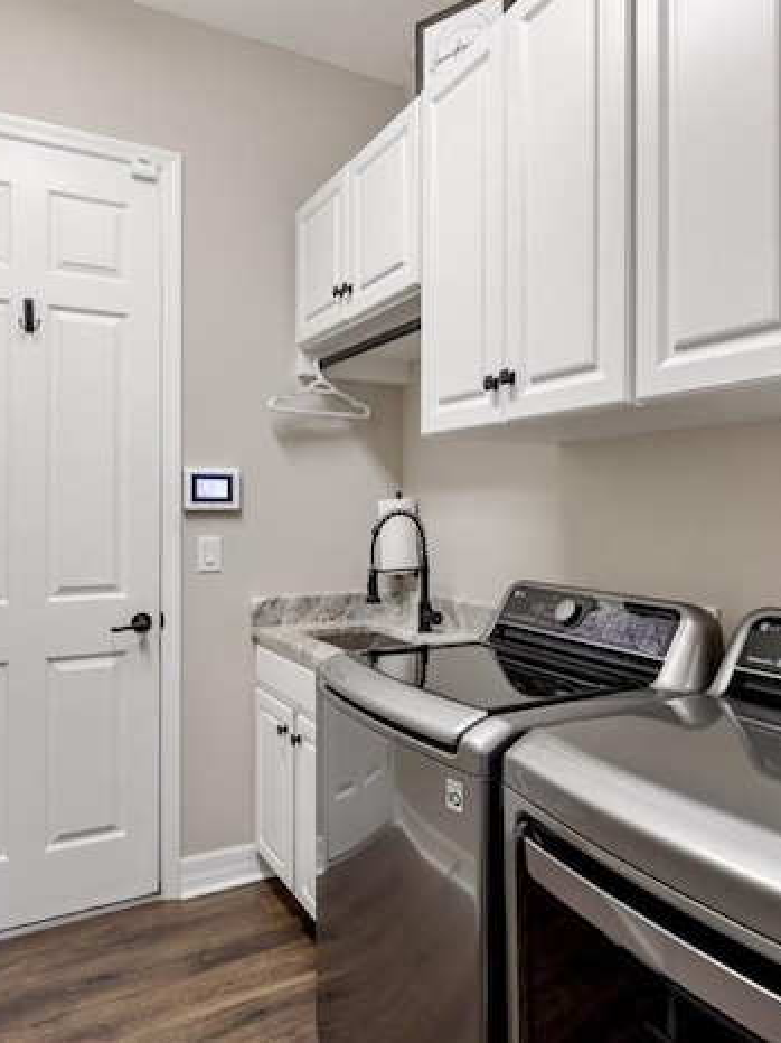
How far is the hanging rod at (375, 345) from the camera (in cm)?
236.0
